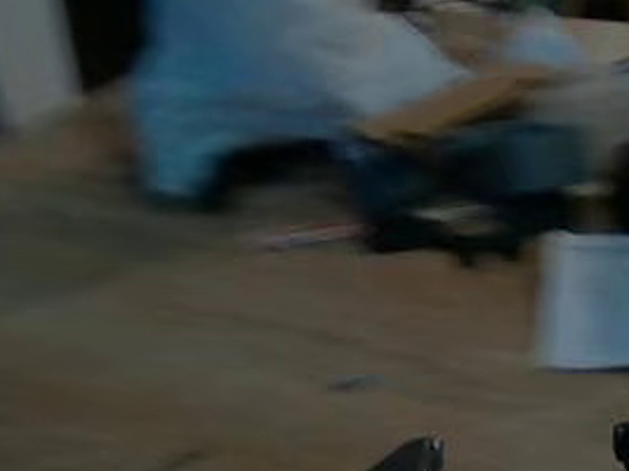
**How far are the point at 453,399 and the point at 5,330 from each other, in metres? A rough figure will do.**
around 0.18 m

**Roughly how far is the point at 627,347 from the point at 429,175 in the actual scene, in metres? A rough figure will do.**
around 0.15 m

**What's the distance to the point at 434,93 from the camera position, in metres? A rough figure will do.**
around 0.48 m

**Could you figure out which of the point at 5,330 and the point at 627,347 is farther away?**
the point at 5,330

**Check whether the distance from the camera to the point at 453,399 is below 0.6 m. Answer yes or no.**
yes

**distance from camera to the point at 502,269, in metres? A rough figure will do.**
around 0.41 m

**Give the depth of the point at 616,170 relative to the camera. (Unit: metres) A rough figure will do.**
around 0.43 m

